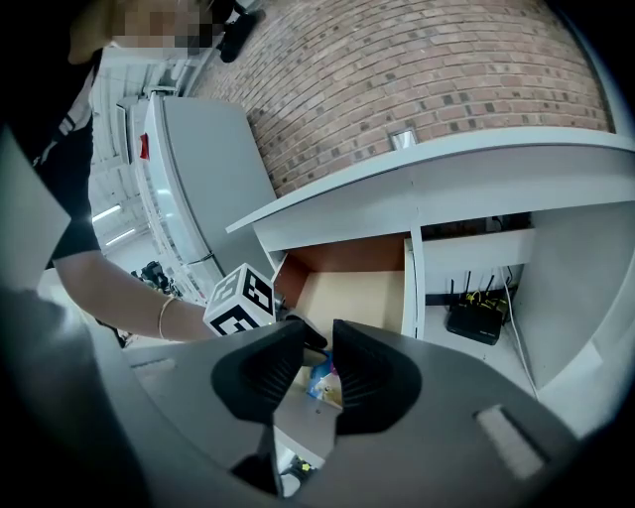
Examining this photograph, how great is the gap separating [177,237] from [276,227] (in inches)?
29.41

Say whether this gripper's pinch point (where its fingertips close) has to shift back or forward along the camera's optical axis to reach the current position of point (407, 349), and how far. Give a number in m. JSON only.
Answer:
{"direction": "back", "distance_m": 0.056}

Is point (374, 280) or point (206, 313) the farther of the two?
point (374, 280)

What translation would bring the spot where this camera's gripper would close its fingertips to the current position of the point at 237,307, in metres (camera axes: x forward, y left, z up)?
(0.034, 0.075, -0.007)

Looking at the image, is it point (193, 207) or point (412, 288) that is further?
point (193, 207)

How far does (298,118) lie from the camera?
2.165 ft

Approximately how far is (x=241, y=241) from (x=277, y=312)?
0.575 metres

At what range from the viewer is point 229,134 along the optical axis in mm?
633

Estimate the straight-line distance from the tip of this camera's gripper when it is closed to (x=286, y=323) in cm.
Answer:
1.8

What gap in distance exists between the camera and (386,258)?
281 mm

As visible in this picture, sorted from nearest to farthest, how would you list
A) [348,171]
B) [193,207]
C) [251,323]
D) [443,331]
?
[348,171] → [251,323] → [193,207] → [443,331]

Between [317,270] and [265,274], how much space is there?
17.85 inches

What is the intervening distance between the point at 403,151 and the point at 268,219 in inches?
10.43

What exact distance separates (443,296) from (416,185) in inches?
31.51

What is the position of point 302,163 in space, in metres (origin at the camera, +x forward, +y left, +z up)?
(0.780, 0.084, 0.486)

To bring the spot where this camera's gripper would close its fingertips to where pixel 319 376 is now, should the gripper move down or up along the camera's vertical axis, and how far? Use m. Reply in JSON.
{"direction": "down", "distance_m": 0.181}

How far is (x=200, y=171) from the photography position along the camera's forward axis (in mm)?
524

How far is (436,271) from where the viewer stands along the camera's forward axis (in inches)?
23.75

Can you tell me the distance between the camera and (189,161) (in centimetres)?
47.3

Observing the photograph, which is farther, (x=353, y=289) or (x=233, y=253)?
(x=233, y=253)

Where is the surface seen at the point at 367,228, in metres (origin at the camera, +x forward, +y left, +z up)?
(0.206, -0.072, 0.029)

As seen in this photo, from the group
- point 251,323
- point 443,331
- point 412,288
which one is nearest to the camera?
point 251,323

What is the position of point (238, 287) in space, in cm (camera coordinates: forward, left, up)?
(14.9, 8.4, -4.1)

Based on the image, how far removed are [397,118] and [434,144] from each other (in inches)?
25.85

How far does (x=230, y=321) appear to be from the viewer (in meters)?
0.143

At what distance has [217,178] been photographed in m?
0.591

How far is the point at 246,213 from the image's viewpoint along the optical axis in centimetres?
71.8
